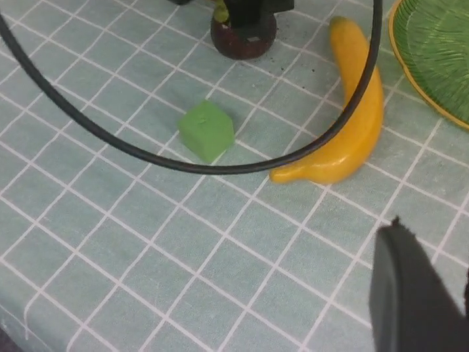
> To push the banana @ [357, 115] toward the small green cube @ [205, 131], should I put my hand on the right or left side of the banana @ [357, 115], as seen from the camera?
Right.
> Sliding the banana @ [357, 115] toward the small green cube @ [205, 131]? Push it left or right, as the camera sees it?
Left.
